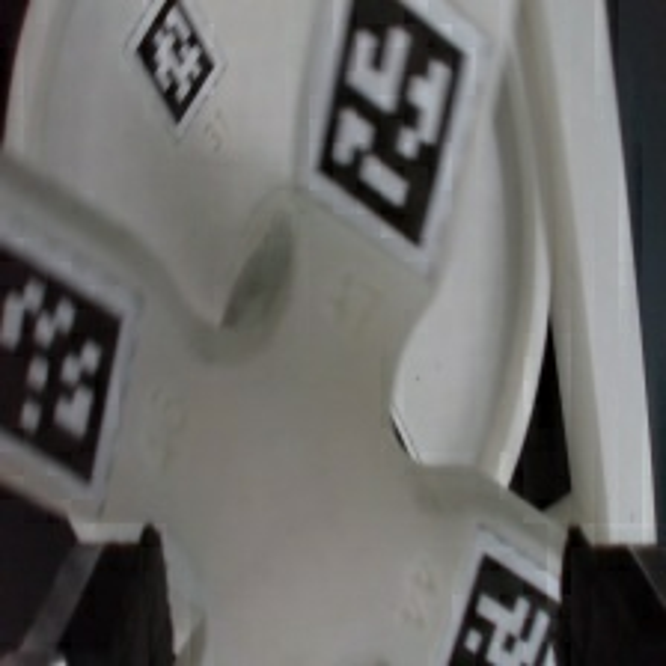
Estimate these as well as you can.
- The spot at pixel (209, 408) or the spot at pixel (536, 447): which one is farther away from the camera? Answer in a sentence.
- The spot at pixel (536, 447) is deeper.
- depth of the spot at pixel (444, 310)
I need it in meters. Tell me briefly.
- Roughly 0.201 m from the viewpoint.
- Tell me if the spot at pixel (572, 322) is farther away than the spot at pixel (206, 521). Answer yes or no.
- yes
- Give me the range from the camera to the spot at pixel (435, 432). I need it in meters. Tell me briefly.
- Roughly 0.211 m from the viewpoint.
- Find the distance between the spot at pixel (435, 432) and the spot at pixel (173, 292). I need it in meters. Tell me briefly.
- About 0.149 m, straight-line.
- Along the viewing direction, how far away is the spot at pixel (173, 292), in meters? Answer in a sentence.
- The depth is 0.085 m.
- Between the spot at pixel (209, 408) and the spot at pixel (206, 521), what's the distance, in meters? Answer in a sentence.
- The distance is about 0.013 m.
